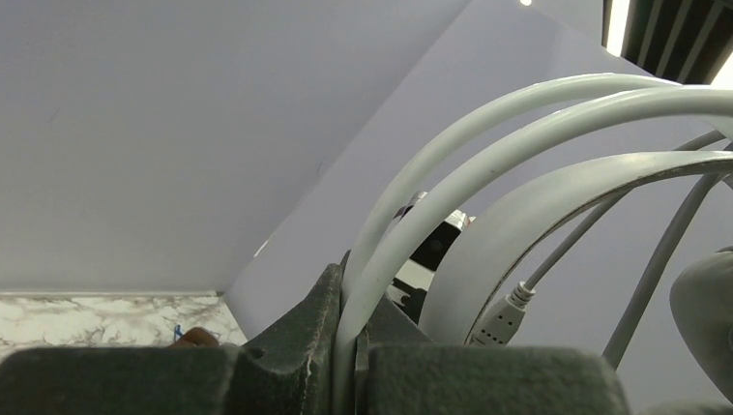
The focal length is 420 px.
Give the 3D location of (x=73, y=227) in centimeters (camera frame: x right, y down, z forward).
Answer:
(-46.7, 3.3, 66.9)

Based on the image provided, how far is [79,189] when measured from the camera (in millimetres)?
630

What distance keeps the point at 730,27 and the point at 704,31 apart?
129 millimetres

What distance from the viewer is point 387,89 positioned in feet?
3.010

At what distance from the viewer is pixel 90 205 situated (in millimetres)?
661

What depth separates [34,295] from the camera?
695 millimetres

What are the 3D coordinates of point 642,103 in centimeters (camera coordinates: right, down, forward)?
(6.1, -2.3, 9.2)

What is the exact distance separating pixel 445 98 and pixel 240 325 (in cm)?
71.3

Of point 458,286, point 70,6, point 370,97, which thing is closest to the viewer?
point 458,286

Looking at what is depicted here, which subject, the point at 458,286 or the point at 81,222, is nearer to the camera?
the point at 458,286

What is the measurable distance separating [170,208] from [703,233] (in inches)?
36.28

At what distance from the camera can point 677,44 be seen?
9.029 ft

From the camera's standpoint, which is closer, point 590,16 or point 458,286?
point 458,286

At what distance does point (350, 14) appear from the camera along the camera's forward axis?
28.18 inches

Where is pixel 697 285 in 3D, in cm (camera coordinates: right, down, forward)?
(12.6, 3.0, 15.5)

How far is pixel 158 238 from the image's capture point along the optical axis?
802 mm

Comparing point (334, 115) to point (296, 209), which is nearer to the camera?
point (334, 115)

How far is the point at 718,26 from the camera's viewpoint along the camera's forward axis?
8.695 ft

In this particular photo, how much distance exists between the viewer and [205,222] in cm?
85.2

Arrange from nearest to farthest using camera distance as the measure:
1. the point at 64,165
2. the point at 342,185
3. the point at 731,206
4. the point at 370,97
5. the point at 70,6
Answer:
the point at 70,6, the point at 64,165, the point at 731,206, the point at 370,97, the point at 342,185

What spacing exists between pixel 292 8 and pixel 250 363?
27.02 inches

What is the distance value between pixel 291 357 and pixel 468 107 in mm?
850

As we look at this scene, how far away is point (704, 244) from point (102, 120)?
3.115ft
